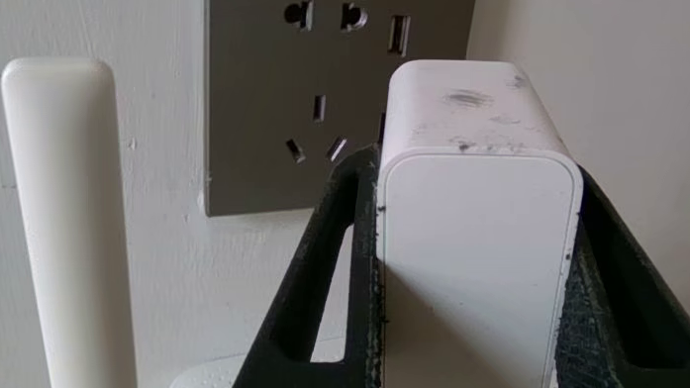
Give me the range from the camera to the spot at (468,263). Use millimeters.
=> 97 millimeters
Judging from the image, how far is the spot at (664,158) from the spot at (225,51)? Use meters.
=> 0.204 meters
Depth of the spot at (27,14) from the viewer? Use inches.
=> 6.8 inches
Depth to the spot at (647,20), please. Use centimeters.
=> 23.9 centimeters
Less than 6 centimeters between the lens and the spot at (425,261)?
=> no
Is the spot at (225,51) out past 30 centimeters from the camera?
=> no
